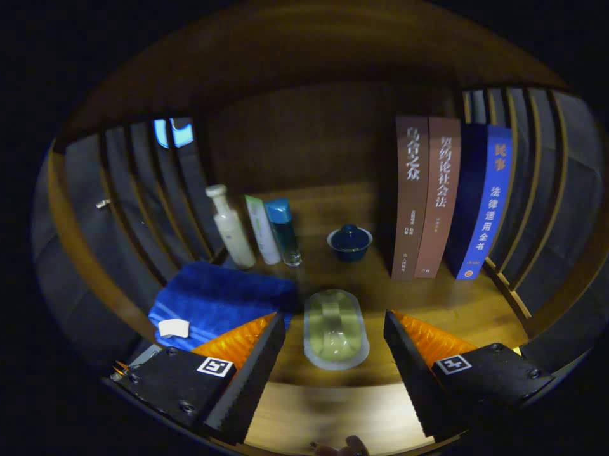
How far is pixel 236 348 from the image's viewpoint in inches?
3.50

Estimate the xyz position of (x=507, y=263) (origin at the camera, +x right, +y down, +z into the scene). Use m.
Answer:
(0.300, 0.058, 0.194)

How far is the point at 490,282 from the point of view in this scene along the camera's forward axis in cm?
22.0

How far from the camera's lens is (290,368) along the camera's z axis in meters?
0.189

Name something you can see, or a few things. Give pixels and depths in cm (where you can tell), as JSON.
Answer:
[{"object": "wooden countertop", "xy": [464, 310], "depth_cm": 19.9}, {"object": "dark blue lidded cup", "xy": [349, 242], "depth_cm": 32.8}, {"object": "folded blue towel", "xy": [219, 301], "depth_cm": 23.4}, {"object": "pale green oval container", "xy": [335, 329]}]

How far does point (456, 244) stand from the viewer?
0.829 ft

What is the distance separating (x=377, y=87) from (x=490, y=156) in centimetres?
24.8

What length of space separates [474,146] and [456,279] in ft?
0.756

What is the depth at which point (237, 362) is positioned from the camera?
0.075 meters

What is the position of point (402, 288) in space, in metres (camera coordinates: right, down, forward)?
(0.143, 0.104, 0.271)

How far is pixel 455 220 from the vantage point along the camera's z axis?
248 mm

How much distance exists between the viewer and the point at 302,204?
1.425 ft

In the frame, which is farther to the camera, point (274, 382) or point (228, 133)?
point (228, 133)

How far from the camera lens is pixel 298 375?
0.179 metres

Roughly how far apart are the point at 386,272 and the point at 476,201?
19.1 cm

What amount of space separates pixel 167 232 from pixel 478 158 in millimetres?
1219

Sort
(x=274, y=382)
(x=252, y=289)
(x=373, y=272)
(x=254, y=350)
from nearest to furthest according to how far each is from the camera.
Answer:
(x=254, y=350) → (x=274, y=382) → (x=252, y=289) → (x=373, y=272)

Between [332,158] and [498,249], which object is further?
[332,158]
